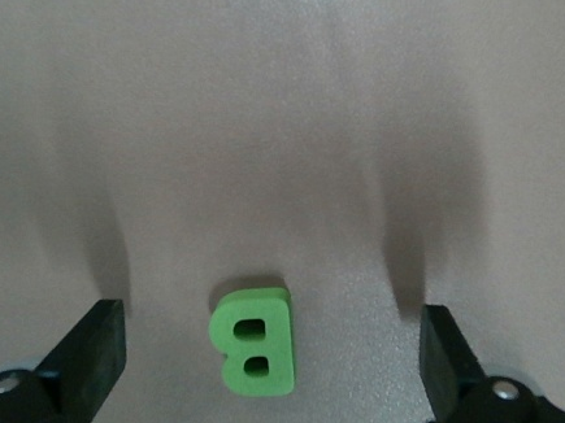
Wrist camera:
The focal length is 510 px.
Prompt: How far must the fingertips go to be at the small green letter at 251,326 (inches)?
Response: Approx. 0.4 inches.

